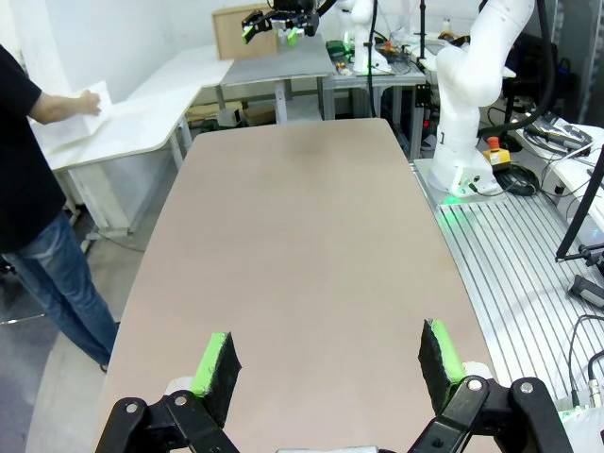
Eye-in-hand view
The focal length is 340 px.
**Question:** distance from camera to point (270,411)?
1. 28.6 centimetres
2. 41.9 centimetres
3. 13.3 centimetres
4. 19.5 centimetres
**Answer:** 2

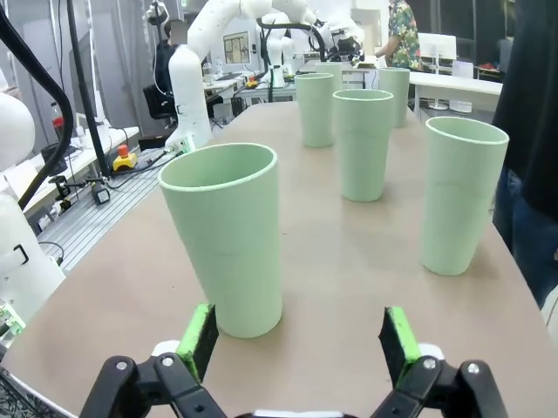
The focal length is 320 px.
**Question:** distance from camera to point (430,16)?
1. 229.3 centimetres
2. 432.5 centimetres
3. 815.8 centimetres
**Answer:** 2

